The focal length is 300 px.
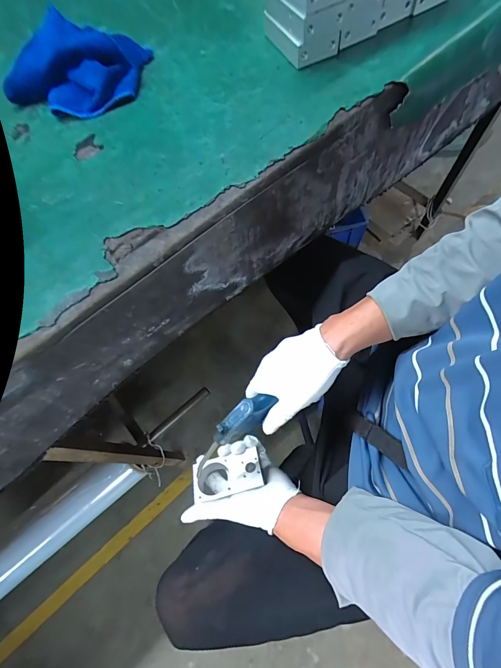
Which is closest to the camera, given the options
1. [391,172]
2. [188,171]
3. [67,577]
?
[188,171]

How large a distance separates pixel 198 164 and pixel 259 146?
0.238ft

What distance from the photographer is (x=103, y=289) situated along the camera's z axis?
31.1cm

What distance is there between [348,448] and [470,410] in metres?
0.176

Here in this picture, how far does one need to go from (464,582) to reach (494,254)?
280 mm

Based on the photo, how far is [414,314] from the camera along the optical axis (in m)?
0.304

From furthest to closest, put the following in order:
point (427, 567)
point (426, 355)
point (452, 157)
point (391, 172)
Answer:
point (452, 157), point (391, 172), point (426, 355), point (427, 567)

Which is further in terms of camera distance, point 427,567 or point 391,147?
point 391,147

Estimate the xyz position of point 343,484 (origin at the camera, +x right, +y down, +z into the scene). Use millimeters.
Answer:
(120, 197, 379)

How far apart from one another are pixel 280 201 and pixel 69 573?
1.046 meters

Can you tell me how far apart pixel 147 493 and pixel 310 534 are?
69.5cm

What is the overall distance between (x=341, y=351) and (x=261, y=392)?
0.340ft

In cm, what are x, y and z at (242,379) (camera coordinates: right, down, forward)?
(-2.7, 15.9, 103.7)

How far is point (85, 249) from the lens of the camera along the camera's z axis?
32.9 cm

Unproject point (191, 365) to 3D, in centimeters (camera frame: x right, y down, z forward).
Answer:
(-19.8, 10.9, 102.7)

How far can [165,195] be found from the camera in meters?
0.351

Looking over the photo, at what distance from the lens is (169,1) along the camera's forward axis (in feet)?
1.601

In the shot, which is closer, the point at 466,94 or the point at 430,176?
the point at 466,94

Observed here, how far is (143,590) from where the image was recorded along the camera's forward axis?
0.784 m

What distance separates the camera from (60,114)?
403 millimetres

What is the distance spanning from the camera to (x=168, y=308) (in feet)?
1.293

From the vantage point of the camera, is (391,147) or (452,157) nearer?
(391,147)

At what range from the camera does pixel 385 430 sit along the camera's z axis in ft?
1.181
